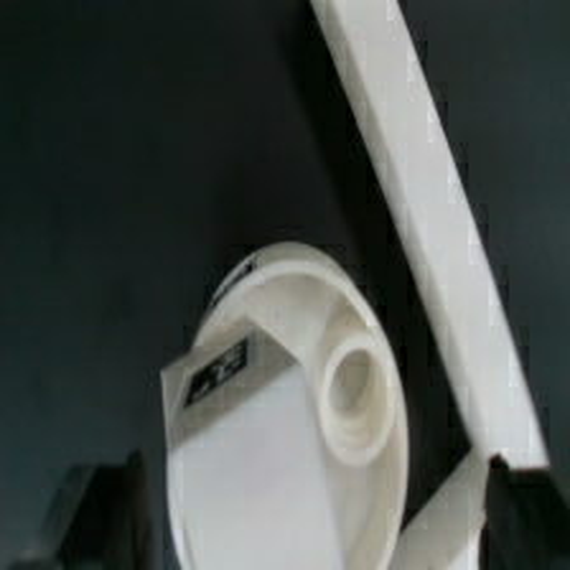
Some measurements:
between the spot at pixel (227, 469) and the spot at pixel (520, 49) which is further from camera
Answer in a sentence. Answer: The spot at pixel (520, 49) sits farther back.
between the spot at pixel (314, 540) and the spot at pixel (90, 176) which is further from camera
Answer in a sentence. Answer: The spot at pixel (90, 176) sits farther back.
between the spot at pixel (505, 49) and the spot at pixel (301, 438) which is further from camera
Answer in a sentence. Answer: The spot at pixel (505, 49) sits farther back.
